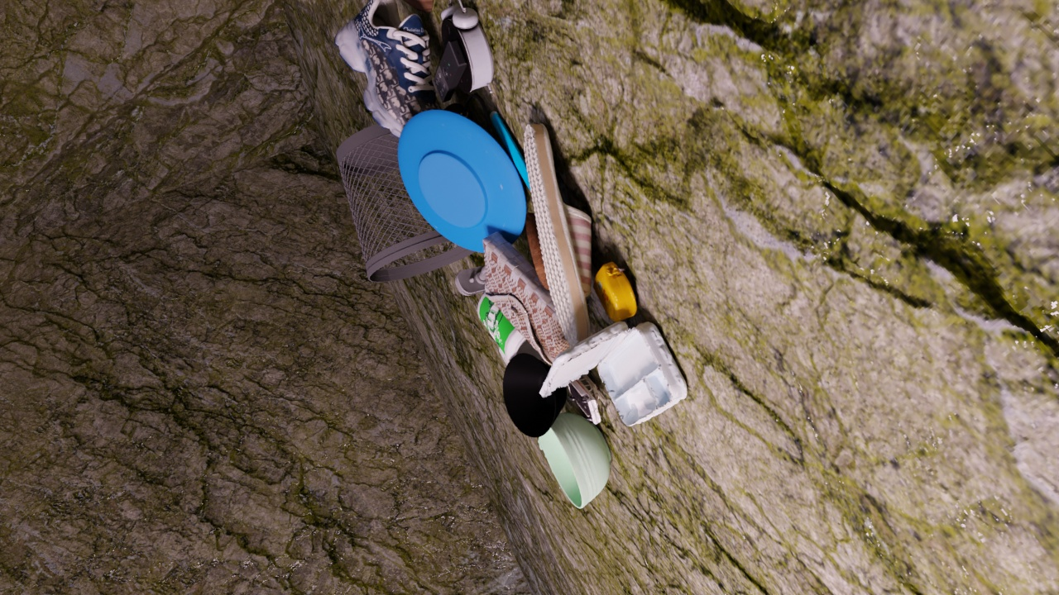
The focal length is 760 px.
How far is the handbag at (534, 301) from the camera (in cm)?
106.1
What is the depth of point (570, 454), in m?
1.125
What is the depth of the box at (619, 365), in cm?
87.6
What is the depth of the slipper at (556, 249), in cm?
88.2
